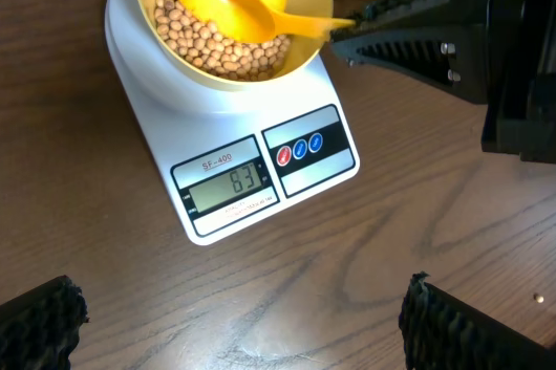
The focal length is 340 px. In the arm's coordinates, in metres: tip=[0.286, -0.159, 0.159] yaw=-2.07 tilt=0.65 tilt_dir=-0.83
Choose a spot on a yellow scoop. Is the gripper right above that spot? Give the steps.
Yellow scoop: pixel (250, 22)
Going straight down, the gripper lands at: (190, 259)
Gap right in the picture ≈ 0.026 m
Gap up in the picture ≈ 0.150 m
Picture right, in the arm's axes = (cos(yaw), sin(yaw)) = (cos(-2.07), sin(-2.07)) = (-0.479, -0.878)
Picture up, in the arm's axes = (-sin(yaw), cos(yaw)) = (0.878, -0.479)
Move = gap right × picture right + gap up × picture up = 0.026 × (-0.479, -0.878) + 0.150 × (0.878, -0.479) = (0.119, -0.095) m
Goal = tip + move = (0.286, -0.159) + (0.119, -0.095) = (0.405, -0.254) m
Length of the move = √(0.119² + (-0.095)²) = 0.152 m
Lined up (within 0.02 m)? 0.152 ≥ 0.02, so no
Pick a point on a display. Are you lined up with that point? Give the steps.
Display: pixel (234, 182)
Going straight down, the gripper lands at: (190, 259)
Gap right in the picture ≈ 0.029 m
Gap up in the picture ≈ 0.056 m
Picture right, in the arm's axes = (cos(yaw), sin(yaw)) = (cos(-2.07), sin(-2.07)) = (-0.479, -0.878)
Picture up, in the arm's axes = (-sin(yaw), cos(yaw)) = (0.878, -0.479)
Move = gap right × picture right + gap up × picture up = 0.029 × (-0.479, -0.878) + 0.056 × (0.878, -0.479) = (0.035, -0.052) m
Goal = tip + move = (0.286, -0.159) + (0.035, -0.052) = (0.321, -0.211) m
Length of the move = √(0.035² + (-0.052)²) = 0.063 m
Lined up (within 0.02 m)? 0.063 ≥ 0.02, so no
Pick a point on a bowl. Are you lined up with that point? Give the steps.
Bowl: pixel (299, 57)
Going straight down, the gripper lands at: (190, 259)
Gap right in the picture ≈ 0.060 m
Gap up in the picture ≈ 0.132 m
Picture right, in the arm's axes = (cos(yaw), sin(yaw)) = (cos(-2.07), sin(-2.07)) = (-0.479, -0.878)
Picture up, in the arm's axes = (-sin(yaw), cos(yaw)) = (0.878, -0.479)
Move = gap right × picture right + gap up × picture up = 0.060 × (-0.479, -0.878) + 0.132 × (0.878, -0.479) = (0.087, -0.116) m
Goal = tip + move = (0.286, -0.159) + (0.087, -0.116) = (0.373, -0.275) m
Length of the move = √(0.087² + (-0.116)²) = 0.145 m
Lined up (within 0.02 m)? 0.145 ≥ 0.02, so no
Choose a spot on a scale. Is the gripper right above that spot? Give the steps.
Scale: pixel (253, 148)
Going straight down, the gripper lands at: (190, 259)
Gap right in the picture ≈ 0.042 m
Gap up in the picture ≈ 0.082 m
Picture right, in the arm's axes = (cos(yaw), sin(yaw)) = (cos(-2.07), sin(-2.07)) = (-0.479, -0.878)
Picture up, in the arm's axes = (-sin(yaw), cos(yaw)) = (0.878, -0.479)
Move = gap right × picture right + gap up × picture up = 0.042 × (-0.479, -0.878) + 0.082 × (0.878, -0.479) = (0.052, -0.076) m
Goal = tip + move = (0.286, -0.159) + (0.052, -0.076) = (0.338, -0.235) m
Length of the move = √(0.052² + (-0.076)²) = 0.092 m
Lined up (within 0.02 m)? 0.092 ≥ 0.02, so no
